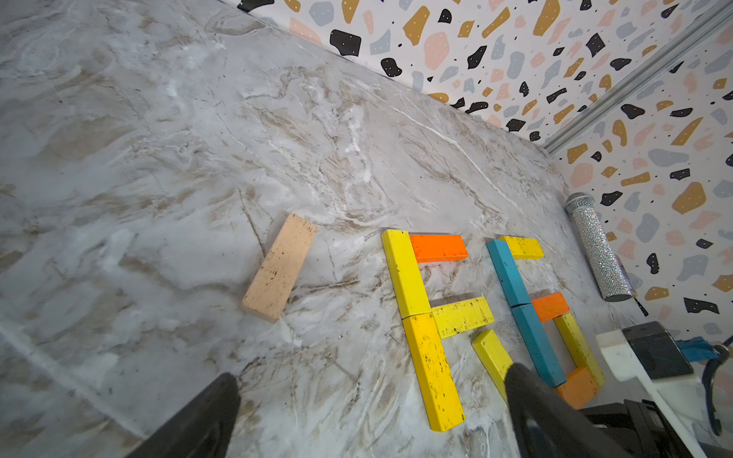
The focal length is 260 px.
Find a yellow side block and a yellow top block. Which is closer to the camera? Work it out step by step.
Yellow side block: pixel (439, 390), depth ≈ 22.5 cm
Yellow top block: pixel (406, 275), depth ≈ 26.6 cm
Comparison: 22.5 < 26.6
Closer: yellow side block
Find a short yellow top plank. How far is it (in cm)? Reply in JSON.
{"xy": [492, 353], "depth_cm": 27.4}
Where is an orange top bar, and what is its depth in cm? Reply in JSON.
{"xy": [433, 249], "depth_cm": 30.5}
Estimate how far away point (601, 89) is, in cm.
64.0
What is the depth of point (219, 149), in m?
0.25
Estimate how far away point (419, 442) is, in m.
0.21
